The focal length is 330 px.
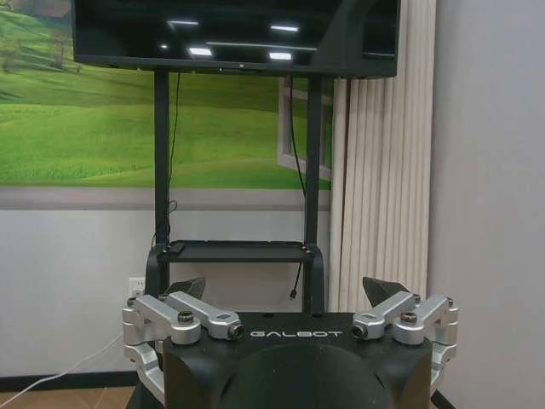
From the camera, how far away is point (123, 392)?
1256 millimetres

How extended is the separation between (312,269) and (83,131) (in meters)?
0.935

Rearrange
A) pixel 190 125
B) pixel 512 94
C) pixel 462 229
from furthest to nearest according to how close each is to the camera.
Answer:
pixel 190 125 → pixel 462 229 → pixel 512 94

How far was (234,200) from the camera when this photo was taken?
1.276 metres

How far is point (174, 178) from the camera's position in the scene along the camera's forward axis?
124.0 cm

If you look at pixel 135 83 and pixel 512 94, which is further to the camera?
pixel 135 83

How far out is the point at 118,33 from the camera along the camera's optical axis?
3.111 ft

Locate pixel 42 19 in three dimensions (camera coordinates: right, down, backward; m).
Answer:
(-0.775, -0.642, -1.130)

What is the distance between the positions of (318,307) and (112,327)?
0.800 m

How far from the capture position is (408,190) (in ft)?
3.952

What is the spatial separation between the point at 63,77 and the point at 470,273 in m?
1.527

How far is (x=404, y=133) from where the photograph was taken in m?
1.182

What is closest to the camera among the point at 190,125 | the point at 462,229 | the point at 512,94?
the point at 512,94

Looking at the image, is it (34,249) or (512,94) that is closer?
(512,94)

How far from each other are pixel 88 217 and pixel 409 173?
117.6 cm

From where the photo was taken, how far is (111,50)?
952 mm

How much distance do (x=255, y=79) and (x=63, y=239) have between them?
918 mm

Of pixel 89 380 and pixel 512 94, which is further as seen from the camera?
pixel 89 380

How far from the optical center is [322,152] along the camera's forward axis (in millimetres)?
1282

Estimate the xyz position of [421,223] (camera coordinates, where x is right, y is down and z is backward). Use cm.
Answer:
(56.3, 6.1, -122.5)

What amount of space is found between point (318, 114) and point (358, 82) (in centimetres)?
18.4

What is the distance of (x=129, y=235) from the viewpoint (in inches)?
48.86

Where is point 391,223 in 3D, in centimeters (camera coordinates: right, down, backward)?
(44.4, 6.0, -121.2)
